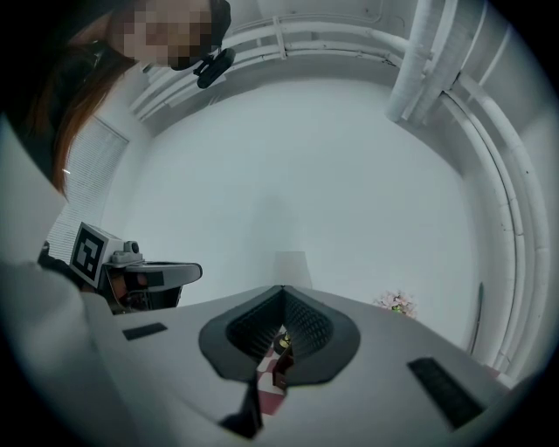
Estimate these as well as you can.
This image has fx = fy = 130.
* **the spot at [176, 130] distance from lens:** 42.7 in
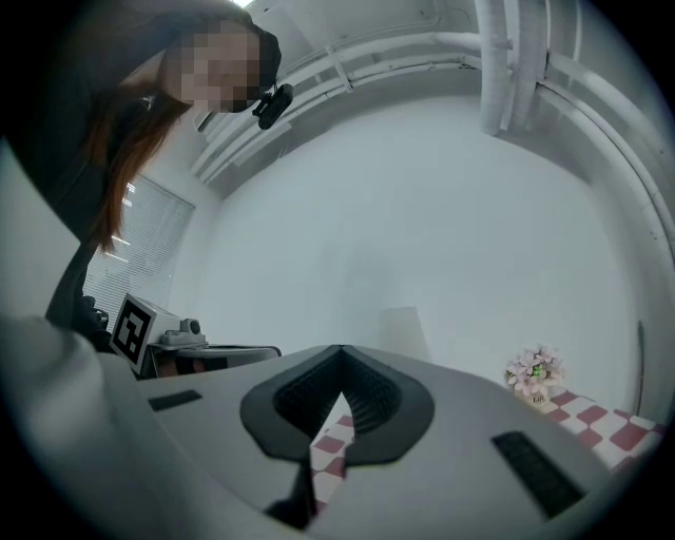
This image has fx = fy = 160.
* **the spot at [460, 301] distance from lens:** 18.2 in
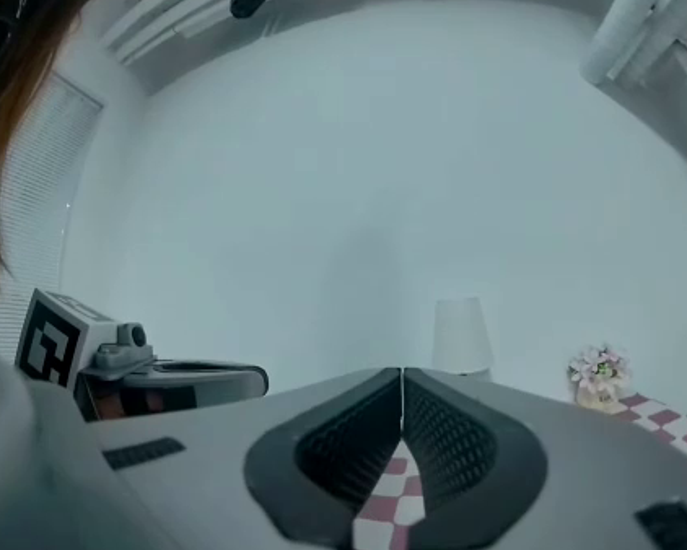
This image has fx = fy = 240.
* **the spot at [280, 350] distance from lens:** 33.6 in
